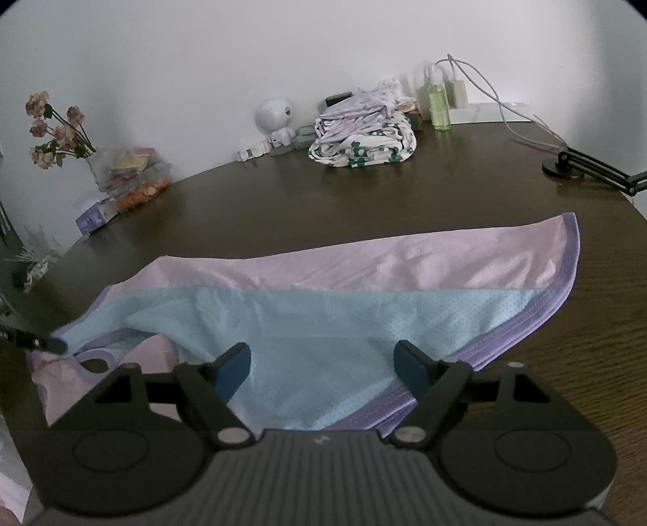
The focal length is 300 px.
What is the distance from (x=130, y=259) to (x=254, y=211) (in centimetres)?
24.3

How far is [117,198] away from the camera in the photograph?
30.62 inches

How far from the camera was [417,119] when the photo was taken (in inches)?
19.62

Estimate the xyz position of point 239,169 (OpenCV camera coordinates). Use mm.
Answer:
(-199, -248, 658)

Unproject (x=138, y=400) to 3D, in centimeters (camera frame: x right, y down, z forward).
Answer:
(-4.6, 3.1, 6.0)

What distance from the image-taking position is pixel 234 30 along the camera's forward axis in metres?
0.524

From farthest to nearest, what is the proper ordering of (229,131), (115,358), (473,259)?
1. (229,131)
2. (115,358)
3. (473,259)

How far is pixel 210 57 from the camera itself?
1.908ft

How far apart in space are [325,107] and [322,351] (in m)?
0.614

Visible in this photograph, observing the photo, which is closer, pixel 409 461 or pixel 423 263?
pixel 409 461

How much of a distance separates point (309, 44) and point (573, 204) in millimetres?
600

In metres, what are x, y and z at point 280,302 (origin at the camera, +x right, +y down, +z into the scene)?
(-0.033, 0.020, 0.226)

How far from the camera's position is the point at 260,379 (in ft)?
0.578

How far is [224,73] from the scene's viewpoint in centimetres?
60.7

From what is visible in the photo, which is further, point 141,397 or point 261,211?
point 261,211

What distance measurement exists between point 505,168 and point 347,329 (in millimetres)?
293

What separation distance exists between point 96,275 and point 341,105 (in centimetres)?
52.9

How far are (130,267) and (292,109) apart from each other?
0.498 meters

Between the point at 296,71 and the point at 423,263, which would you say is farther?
the point at 296,71

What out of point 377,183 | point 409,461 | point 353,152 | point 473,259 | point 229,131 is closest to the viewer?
point 409,461

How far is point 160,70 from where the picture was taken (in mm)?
623

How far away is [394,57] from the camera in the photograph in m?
0.499

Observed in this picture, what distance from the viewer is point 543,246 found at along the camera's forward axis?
7.08 inches
